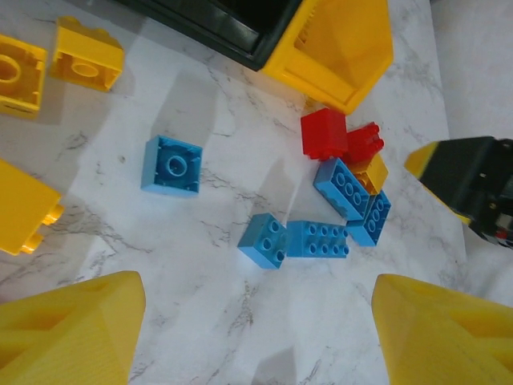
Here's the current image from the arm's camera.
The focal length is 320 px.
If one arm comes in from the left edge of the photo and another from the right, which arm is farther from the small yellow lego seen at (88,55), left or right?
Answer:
Right
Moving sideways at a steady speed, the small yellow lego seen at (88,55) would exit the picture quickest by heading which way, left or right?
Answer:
Left
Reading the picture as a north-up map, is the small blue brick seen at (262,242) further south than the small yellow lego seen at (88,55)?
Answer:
Yes
